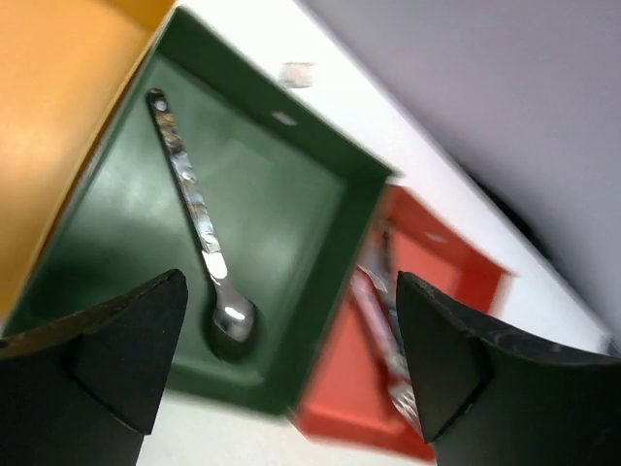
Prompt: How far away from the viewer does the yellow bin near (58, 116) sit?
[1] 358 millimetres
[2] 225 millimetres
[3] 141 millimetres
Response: 2

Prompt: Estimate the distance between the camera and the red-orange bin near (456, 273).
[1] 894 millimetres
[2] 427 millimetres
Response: 2

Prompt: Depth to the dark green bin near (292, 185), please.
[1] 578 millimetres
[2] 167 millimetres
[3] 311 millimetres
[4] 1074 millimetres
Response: 3

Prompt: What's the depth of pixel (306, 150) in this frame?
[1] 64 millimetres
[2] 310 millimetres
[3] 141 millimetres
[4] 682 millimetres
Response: 2

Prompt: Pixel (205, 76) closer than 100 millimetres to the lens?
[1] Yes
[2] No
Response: 2

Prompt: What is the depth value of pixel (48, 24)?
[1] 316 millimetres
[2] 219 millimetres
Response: 2

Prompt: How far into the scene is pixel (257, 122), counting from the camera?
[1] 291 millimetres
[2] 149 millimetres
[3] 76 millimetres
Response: 1

